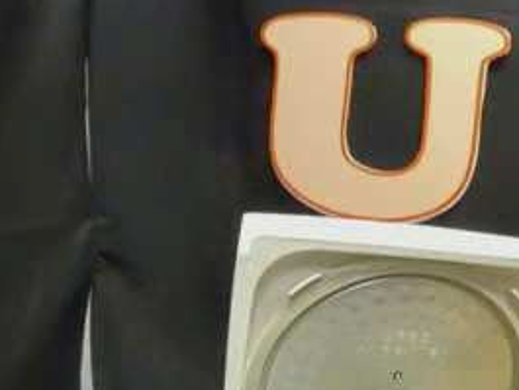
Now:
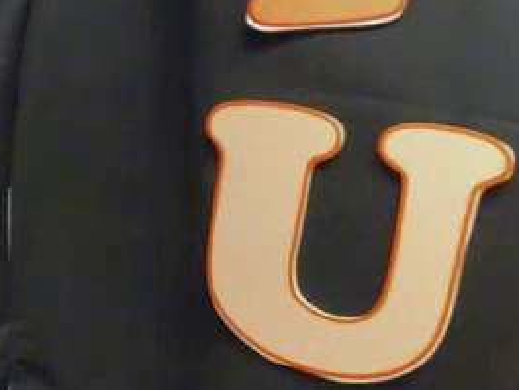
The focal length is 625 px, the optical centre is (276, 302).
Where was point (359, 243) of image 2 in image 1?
[397, 111]
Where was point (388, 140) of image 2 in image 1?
[412, 32]
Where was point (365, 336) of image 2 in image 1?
[408, 182]
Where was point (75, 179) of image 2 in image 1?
[148, 91]
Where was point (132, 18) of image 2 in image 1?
out of view
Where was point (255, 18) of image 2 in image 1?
out of view
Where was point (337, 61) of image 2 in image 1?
out of view
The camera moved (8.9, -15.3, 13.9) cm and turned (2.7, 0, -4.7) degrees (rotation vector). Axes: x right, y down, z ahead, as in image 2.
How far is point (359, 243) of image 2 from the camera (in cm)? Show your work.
In image 1: (397, 111)
Lens distortion: too large to triangulate
Depth by eye ≈ 61.4 cm
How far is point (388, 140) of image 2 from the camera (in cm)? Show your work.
In image 1: (412, 32)
Lens distortion: too large to triangulate
Depth by eye ≈ 58.4 cm
